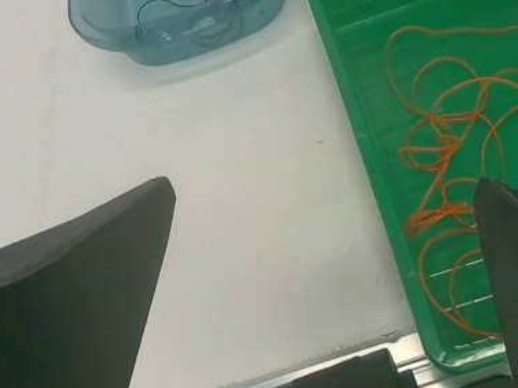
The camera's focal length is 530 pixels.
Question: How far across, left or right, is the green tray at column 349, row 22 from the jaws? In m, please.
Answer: Right: 0.027 m.

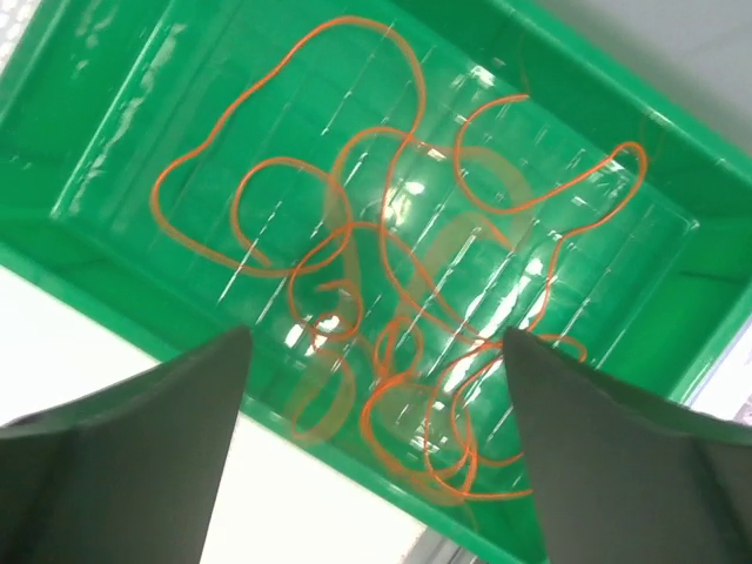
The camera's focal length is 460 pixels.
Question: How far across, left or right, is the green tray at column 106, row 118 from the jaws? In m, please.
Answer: Left: 0.167 m.

